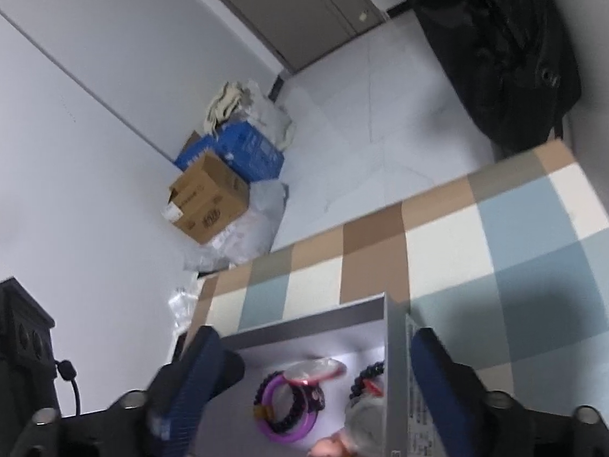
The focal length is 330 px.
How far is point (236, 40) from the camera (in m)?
2.056
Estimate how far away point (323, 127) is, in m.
1.506
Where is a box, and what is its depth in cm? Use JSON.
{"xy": [207, 197], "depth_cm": 113.0}
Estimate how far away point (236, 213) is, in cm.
118.8
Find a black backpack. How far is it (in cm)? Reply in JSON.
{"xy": [485, 9], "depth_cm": 24.1}
